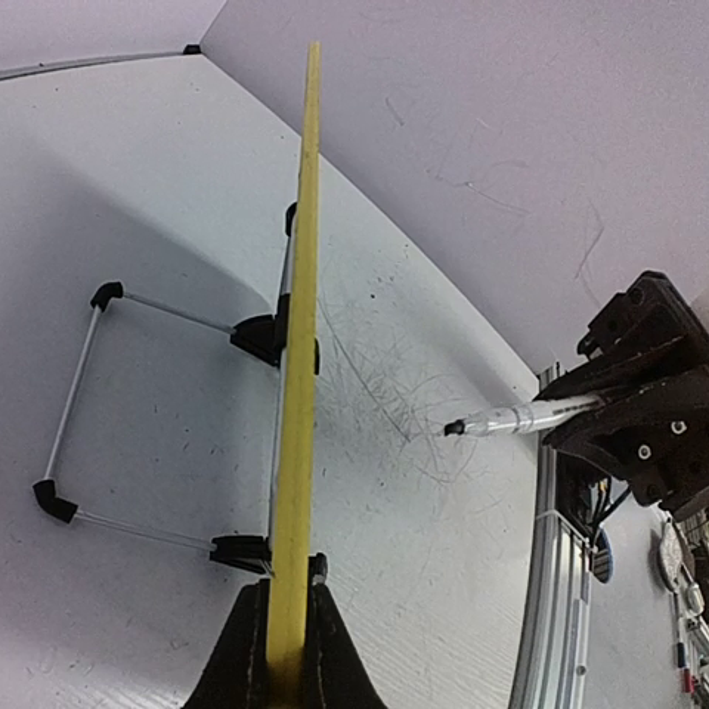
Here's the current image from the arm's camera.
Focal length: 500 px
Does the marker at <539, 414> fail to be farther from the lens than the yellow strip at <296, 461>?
No
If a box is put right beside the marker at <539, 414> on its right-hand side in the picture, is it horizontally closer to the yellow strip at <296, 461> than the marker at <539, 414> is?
No
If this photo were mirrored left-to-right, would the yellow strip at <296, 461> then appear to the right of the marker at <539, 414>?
Yes
